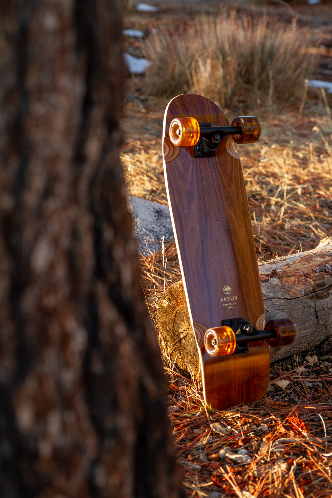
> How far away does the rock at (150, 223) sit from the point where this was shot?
Depth: 215.0 centimeters.
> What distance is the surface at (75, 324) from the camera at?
Depth: 93.9 centimeters.
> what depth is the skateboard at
About 151.7 centimeters from the camera.
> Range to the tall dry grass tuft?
The tall dry grass tuft sits about 342.0 centimeters away.
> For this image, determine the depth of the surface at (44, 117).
90.5 centimeters or so.
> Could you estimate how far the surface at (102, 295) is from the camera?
I'd estimate 96.0 centimeters.
